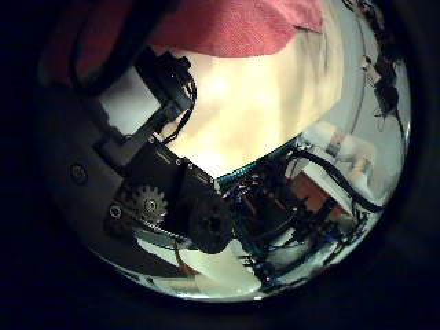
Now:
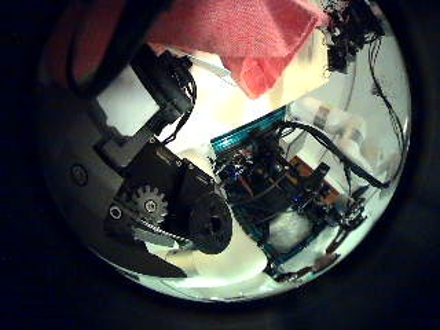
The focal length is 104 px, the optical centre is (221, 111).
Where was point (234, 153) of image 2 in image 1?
[239, 181]
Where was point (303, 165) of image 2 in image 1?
[309, 181]
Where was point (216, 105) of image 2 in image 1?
[221, 146]
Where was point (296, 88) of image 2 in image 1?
[311, 114]
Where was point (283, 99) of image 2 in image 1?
[298, 128]
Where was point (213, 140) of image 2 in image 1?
hidden
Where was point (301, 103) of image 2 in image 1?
[315, 128]
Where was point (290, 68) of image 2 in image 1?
[309, 93]
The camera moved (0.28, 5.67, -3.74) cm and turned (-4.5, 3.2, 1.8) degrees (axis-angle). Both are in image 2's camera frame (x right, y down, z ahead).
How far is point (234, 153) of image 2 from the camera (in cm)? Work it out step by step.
In image 1: (239, 181)
Lens distortion: too large to triangulate
Estimated depth ≈ 37.0 cm
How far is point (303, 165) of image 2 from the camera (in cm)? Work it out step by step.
In image 1: (309, 181)
Lens distortion: too large to triangulate
Estimated depth ≈ 108.0 cm
